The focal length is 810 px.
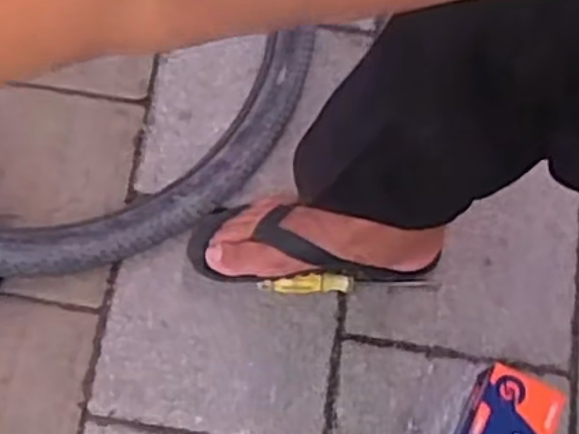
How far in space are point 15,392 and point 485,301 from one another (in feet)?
1.67

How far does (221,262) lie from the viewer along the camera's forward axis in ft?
2.67

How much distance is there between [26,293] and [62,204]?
0.11 meters

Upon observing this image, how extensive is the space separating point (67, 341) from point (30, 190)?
173 millimetres

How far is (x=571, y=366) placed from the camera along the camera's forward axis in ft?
2.79

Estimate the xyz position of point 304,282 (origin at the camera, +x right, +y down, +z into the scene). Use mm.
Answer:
(15, 71, 847)

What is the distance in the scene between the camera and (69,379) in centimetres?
81.5

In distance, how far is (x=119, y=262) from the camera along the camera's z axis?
84.8 cm

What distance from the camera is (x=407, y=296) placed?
0.86 metres

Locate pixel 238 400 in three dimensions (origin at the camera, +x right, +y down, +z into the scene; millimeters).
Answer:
(-53, 190, 815)

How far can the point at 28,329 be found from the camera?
836 millimetres

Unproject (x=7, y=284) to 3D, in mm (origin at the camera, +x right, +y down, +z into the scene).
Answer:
(-298, 71, 830)

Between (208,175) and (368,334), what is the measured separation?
23.8 centimetres

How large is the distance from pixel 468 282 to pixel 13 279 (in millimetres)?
484

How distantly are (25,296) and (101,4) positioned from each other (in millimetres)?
605

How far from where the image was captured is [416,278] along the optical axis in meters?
0.87

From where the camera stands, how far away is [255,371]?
0.82 m

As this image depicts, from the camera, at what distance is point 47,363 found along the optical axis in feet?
2.70
